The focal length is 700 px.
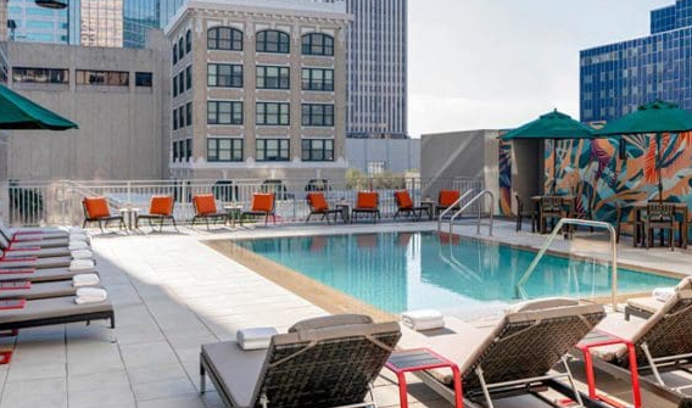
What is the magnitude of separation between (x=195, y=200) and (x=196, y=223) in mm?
971

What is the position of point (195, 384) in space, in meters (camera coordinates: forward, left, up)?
(5.55, 1.15, -1.38)

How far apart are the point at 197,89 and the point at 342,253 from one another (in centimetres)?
3207

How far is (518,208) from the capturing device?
17.5 metres

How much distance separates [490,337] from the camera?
419 centimetres

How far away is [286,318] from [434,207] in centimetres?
1256

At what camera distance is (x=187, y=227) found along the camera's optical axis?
58.8ft

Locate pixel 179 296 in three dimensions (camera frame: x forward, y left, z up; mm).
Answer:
(9087, 2097, -1162)

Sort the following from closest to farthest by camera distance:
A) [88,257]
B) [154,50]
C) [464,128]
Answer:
[88,257], [464,128], [154,50]

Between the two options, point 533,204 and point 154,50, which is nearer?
point 533,204

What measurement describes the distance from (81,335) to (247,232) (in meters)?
9.70

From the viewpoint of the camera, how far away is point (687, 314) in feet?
15.8

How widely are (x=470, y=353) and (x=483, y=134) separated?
15.5m

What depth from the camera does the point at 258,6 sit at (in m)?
45.0

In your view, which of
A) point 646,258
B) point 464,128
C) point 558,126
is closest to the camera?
point 646,258

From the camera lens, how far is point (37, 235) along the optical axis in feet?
38.7

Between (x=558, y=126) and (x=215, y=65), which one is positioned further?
(x=215, y=65)

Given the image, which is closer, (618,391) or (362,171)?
(618,391)

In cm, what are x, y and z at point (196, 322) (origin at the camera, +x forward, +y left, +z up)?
(767, 159, -125)

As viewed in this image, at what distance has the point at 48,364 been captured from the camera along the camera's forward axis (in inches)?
242

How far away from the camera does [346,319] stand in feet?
13.4

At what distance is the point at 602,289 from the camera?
10018 millimetres

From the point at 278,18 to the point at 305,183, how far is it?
1090 centimetres
